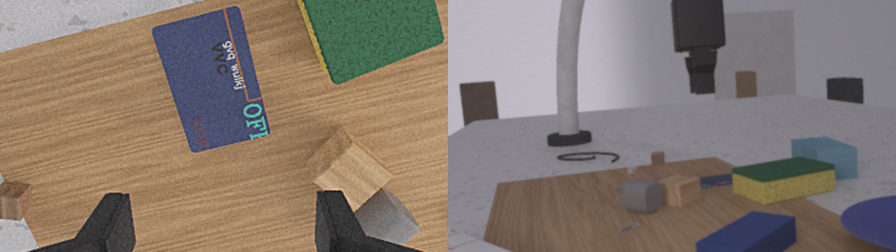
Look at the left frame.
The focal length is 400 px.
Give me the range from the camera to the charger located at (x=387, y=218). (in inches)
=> 9.9 in.
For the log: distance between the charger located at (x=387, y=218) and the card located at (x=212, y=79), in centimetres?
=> 13.9 cm.
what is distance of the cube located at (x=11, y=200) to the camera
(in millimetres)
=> 263 mm.
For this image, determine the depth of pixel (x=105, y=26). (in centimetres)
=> 23.4 cm.
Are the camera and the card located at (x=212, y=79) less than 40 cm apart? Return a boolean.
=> True
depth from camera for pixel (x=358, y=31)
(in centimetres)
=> 20.4 cm.
